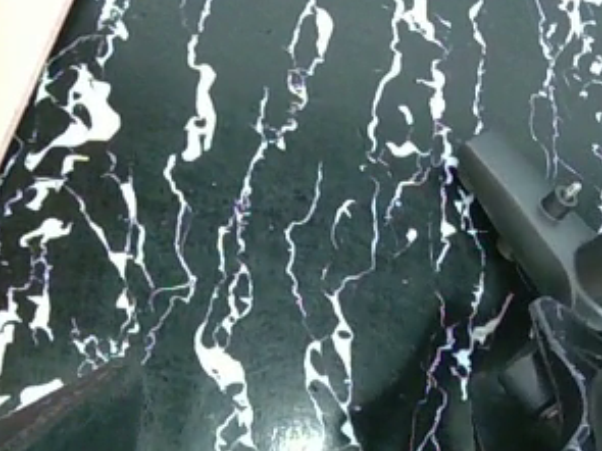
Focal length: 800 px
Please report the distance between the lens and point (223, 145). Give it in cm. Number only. 41.5
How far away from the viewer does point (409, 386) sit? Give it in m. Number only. 0.406
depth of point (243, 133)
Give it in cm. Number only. 41.9
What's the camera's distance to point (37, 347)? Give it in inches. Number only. 14.8
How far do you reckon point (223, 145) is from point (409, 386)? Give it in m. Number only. 0.156
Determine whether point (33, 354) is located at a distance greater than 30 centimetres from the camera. yep
